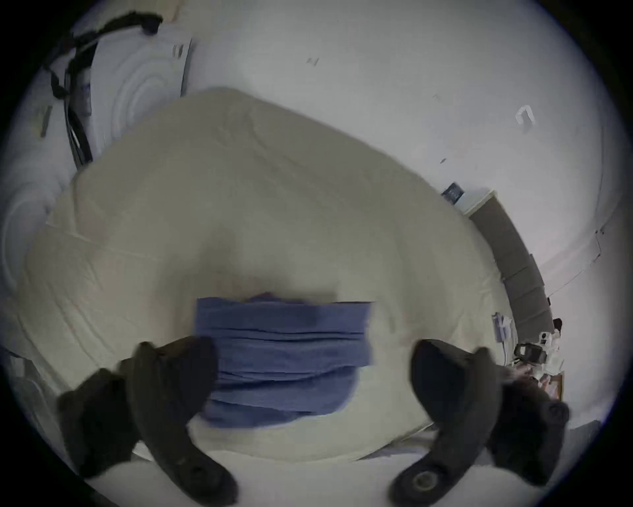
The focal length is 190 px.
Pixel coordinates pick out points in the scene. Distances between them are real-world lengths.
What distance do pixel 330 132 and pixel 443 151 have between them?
0.766 m

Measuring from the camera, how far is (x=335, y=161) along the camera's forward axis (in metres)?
0.562

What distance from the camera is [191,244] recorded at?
0.792 ft

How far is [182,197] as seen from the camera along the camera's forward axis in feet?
0.882

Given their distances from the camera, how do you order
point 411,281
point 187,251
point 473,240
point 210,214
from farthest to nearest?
point 473,240 > point 411,281 > point 210,214 > point 187,251

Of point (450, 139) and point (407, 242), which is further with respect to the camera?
point (450, 139)

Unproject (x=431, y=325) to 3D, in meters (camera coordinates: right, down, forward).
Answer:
(0.274, 0.170, 0.371)

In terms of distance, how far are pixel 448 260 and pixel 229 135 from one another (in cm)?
82.3

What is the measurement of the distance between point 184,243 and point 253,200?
0.150m

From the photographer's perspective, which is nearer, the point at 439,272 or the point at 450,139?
the point at 439,272

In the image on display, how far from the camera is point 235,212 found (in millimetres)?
302

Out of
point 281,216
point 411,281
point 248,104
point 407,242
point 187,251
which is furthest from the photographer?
point 248,104

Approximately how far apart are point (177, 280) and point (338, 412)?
11.58 inches

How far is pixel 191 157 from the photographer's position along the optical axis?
0.318 meters

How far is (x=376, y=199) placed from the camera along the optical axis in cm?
53.5

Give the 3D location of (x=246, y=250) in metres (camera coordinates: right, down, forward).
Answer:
(-0.109, -0.007, 0.278)

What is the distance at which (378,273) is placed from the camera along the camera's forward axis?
1.230ft

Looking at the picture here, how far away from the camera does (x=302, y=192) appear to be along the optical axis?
40.0cm

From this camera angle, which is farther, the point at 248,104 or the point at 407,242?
the point at 248,104

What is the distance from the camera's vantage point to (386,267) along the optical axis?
39.5 centimetres

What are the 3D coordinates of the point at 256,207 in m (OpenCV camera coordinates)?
(-0.111, -0.086, 0.326)

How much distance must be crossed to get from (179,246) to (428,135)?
125.2 centimetres

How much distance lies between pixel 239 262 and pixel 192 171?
0.232 m
